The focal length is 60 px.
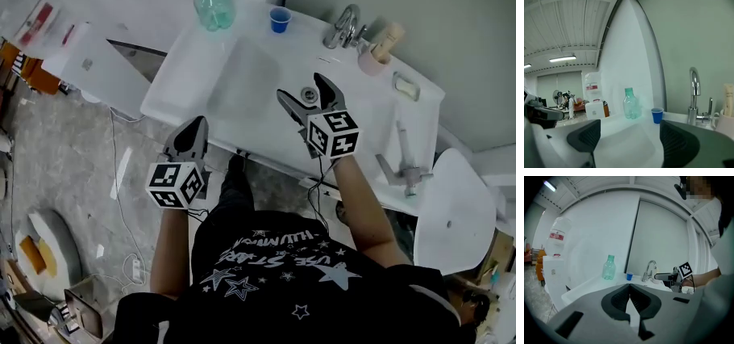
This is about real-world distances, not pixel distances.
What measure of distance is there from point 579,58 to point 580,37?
1575 millimetres

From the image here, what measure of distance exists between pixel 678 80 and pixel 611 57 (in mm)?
1272

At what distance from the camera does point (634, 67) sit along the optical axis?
61.9 centimetres

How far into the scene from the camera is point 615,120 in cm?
44.3

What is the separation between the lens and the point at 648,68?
18.26 inches

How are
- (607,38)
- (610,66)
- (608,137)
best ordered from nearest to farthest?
(608,137), (610,66), (607,38)

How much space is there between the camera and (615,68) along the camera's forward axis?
43.64 inches

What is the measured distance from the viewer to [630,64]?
67.3 cm

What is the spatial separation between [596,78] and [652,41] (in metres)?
0.93

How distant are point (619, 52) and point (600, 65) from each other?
7.693 ft

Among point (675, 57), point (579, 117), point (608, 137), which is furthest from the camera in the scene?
point (579, 117)

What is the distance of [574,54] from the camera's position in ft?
7.59

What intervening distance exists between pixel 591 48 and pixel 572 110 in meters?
2.81

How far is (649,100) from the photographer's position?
46.5cm

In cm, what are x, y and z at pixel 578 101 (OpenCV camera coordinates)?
(-300.9, 99.8, 308.7)

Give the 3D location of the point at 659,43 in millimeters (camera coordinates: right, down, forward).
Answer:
(279, -371, 512)

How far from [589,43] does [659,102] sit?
9.630ft

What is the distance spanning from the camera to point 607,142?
210 millimetres

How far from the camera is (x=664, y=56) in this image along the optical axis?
488 millimetres

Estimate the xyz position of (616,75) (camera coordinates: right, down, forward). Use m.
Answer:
(-0.213, -0.148, 1.064)

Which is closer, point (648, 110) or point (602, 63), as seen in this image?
point (648, 110)

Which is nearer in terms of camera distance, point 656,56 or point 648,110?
point 648,110

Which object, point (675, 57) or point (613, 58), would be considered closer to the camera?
point (675, 57)
